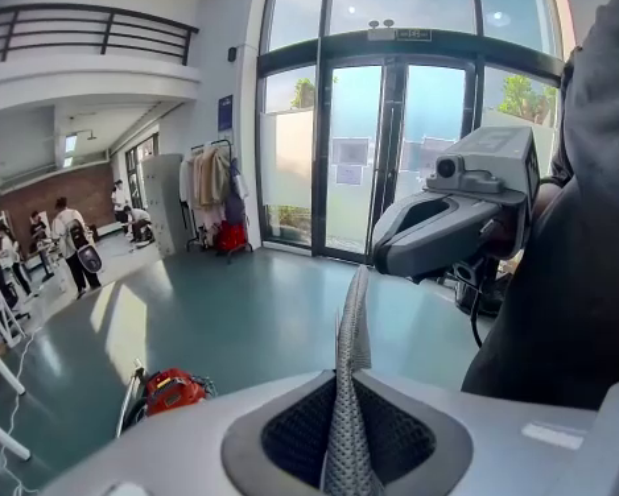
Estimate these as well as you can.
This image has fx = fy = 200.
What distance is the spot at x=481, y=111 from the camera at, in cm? 124 cm.
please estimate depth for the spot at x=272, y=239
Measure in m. 2.96 m.
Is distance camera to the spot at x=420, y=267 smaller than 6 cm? No.
